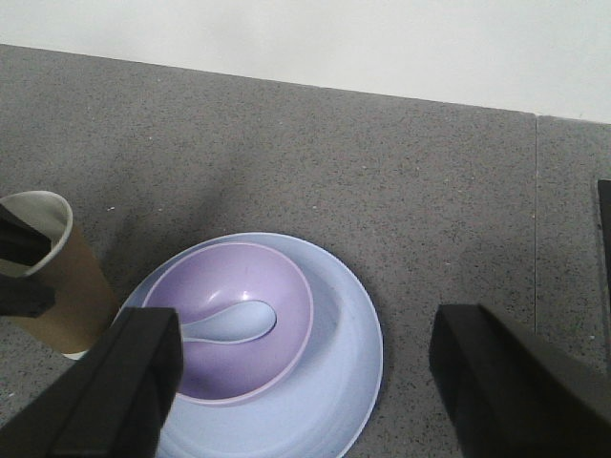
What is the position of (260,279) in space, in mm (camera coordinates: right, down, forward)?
(-41, 58, 409)

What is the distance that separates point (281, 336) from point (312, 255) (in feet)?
0.256

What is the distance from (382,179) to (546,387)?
17.65 inches

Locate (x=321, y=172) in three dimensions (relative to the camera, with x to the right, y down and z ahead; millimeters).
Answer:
(16, -46, 537)

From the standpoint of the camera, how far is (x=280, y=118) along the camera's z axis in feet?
1.986

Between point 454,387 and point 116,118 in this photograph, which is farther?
point 116,118

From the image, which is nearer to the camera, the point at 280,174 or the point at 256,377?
the point at 256,377

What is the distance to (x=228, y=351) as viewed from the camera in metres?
0.392

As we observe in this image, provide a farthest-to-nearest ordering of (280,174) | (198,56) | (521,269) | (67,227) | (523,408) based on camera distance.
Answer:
(198,56) > (280,174) > (521,269) > (67,227) > (523,408)

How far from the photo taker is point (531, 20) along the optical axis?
1.651 feet

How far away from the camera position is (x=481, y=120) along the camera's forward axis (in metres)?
0.578

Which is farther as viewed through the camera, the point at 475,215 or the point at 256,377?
the point at 475,215

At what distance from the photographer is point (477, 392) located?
8.7cm

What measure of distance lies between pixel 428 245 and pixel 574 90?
0.877ft

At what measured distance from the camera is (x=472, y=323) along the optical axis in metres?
0.103

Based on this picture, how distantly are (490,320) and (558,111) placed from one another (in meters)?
0.552

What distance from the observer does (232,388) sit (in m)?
0.355

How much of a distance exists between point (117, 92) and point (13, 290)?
0.453m

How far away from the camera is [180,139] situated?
591 mm

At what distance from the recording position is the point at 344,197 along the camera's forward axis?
508mm

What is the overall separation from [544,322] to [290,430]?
0.750 feet

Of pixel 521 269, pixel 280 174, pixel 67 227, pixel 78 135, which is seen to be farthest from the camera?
pixel 78 135

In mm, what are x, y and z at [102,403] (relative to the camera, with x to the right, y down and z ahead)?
(-33, 31, 77)
